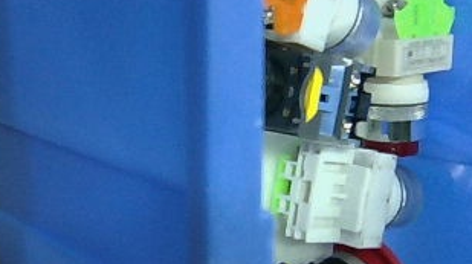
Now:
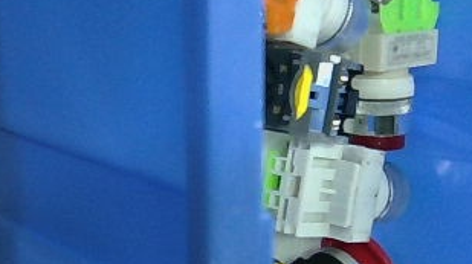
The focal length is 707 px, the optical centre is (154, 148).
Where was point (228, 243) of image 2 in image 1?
moved
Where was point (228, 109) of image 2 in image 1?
moved
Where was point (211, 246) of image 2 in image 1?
moved
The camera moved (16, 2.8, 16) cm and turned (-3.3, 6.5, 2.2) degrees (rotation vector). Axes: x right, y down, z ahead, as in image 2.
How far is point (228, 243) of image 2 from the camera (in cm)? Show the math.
Match in image 1: it moved, so can't triangulate
Depth by eye ≈ 12.3 cm
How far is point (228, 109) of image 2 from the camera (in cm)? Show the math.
Match in image 1: it moved, so can't triangulate
Depth by eye ≈ 11.8 cm
